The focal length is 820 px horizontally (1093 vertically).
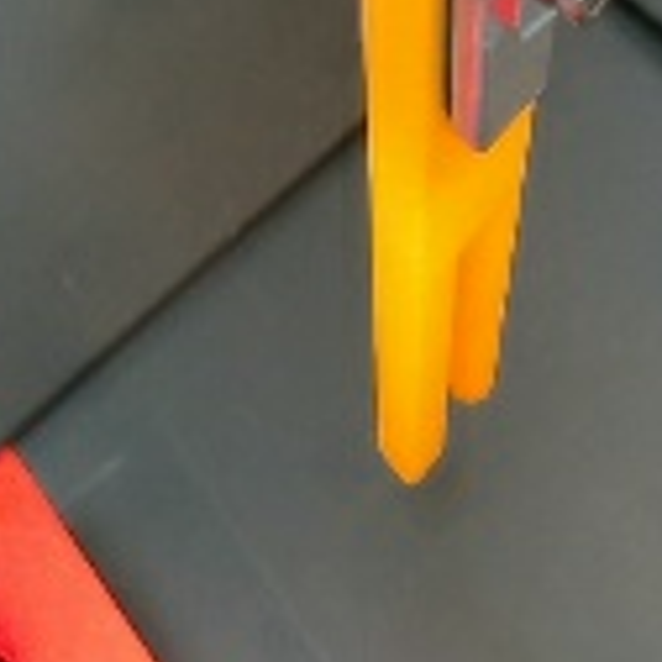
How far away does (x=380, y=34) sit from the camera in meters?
0.138

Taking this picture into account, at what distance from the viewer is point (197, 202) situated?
0.321 m

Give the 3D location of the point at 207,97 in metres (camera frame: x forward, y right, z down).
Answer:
(0.318, -0.047, -0.068)

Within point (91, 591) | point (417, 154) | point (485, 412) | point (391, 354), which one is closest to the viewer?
point (417, 154)

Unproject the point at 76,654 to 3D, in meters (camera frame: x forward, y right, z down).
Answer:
(0.228, -0.066, 0.063)

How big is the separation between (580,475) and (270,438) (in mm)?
111

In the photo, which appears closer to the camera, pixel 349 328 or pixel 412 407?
pixel 412 407

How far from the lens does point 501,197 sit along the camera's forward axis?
0.187 m

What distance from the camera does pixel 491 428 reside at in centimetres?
29.7

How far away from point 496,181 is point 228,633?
0.154 meters

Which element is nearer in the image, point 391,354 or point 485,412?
point 391,354

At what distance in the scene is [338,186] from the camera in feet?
1.135

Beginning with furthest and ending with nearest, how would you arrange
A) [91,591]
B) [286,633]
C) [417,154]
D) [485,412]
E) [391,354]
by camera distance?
[485,412]
[286,633]
[91,591]
[391,354]
[417,154]

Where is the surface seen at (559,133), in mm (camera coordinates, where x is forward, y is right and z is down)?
(348, 100, -65)

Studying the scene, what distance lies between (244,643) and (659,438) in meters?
0.153

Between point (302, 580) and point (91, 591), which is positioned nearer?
point (91, 591)

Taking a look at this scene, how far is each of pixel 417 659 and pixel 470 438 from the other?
6.1 cm

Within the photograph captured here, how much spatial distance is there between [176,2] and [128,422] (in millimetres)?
119

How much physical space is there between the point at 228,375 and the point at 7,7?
0.407 feet

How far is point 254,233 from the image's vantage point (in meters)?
0.339

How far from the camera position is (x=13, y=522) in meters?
0.244

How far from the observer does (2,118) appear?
11.36 inches

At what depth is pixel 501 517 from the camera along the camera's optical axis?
28.4cm
